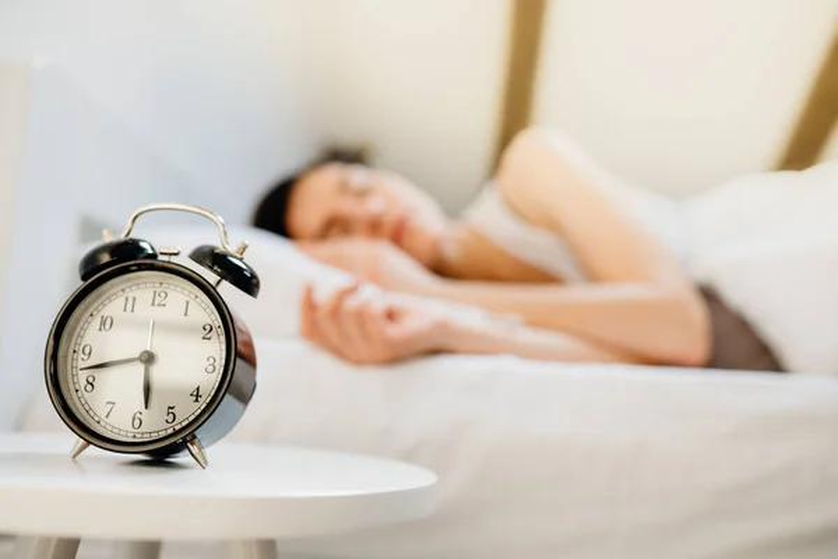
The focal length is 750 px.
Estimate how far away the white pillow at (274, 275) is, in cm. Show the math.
Edge pixels: (135, 228), (350, 283)
Physical size ≈ 28.2 cm
Size in pixels = √((350 - 135)² + (283 - 228)²) = 222 px
Depth = focal length · physical size / size in pixels = 750 · 28.2 / 222 = 95.3 cm
